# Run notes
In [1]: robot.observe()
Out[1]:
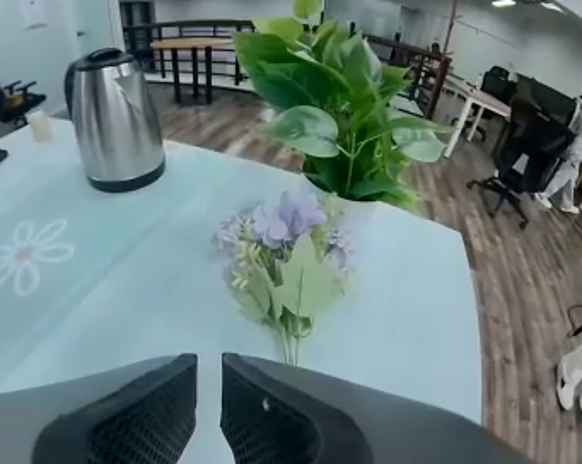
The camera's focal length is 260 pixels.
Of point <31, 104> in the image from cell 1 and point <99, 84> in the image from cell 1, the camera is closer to point <99, 84> in the image from cell 1.
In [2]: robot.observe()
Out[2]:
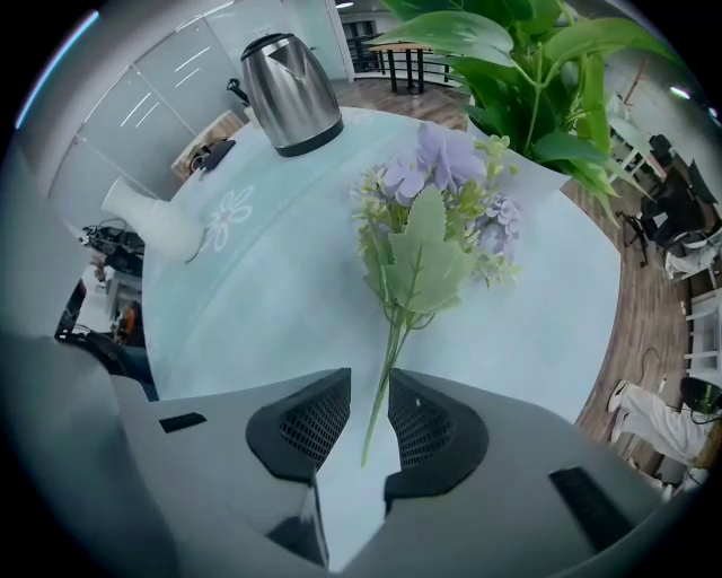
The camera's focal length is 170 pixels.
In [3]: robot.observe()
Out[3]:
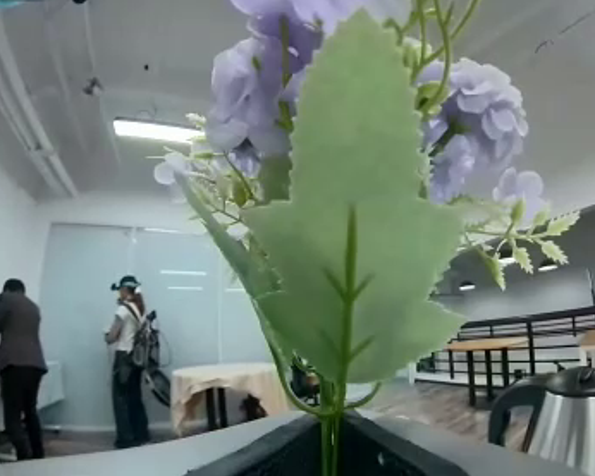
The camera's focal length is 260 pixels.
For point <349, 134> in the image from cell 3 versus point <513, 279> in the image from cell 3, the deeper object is point <513, 279> in the image from cell 3.
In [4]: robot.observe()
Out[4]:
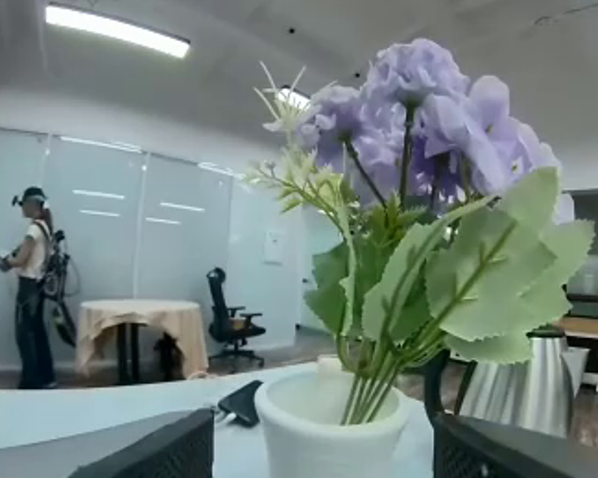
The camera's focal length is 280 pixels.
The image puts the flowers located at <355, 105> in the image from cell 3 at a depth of 74 millimeters.
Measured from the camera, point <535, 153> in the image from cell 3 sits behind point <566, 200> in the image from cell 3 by 334 millimeters.
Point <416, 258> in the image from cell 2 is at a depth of 91 millimeters.
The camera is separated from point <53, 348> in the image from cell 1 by 175 millimeters.
